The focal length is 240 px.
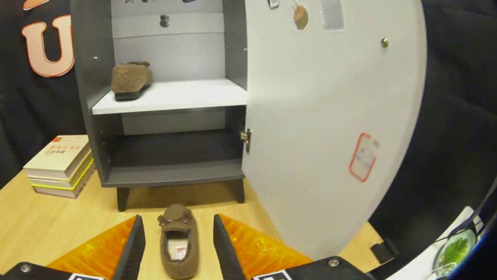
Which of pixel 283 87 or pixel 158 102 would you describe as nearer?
pixel 283 87

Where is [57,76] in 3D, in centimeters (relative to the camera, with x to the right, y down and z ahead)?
(-64.5, -25.2, 58.9)

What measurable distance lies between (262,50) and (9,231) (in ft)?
2.479

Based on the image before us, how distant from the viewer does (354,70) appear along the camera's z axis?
0.214 metres

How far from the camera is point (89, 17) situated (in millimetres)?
339

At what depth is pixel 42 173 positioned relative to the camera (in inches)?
17.74

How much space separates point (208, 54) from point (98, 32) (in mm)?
333

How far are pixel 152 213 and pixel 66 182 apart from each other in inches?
10.02

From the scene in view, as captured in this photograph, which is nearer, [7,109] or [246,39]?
[246,39]

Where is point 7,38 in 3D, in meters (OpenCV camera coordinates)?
(-0.856, -0.435, 0.445)

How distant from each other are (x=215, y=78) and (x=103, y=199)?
51.9cm

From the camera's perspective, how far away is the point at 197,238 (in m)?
0.418

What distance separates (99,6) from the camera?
384mm

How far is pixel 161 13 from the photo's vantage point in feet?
1.815

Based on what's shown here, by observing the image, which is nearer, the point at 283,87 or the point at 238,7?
the point at 283,87

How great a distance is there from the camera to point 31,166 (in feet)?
1.432

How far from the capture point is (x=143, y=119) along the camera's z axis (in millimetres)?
673
